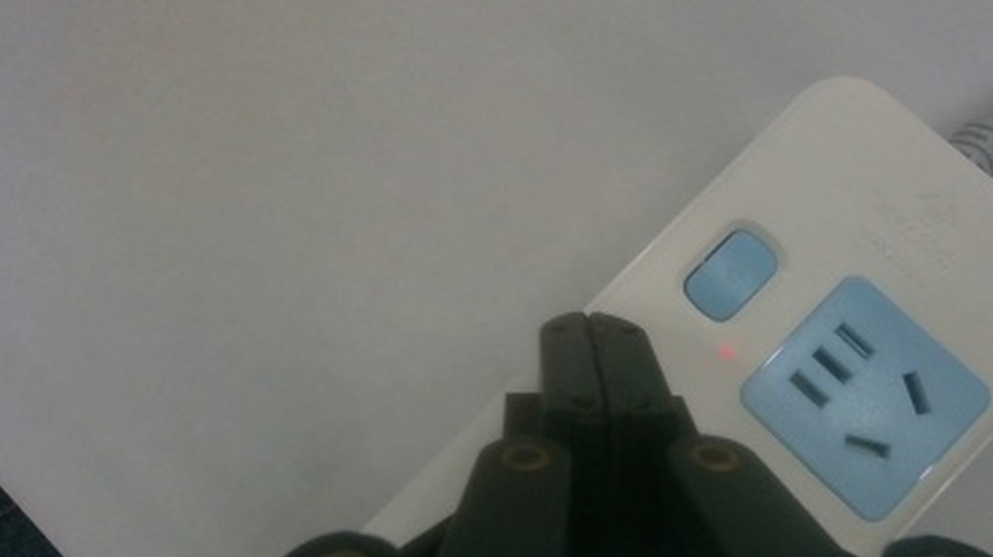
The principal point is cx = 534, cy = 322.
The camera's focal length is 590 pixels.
What translation vector, in inches, points from the camera to the blue button? Axes: x right, y down, z forward.
(1.5, -0.4, 4.4)
Give the position of the power strip in the camera frame (x right, y down, z forward), in inches.
(2.4, -0.1, 4.3)
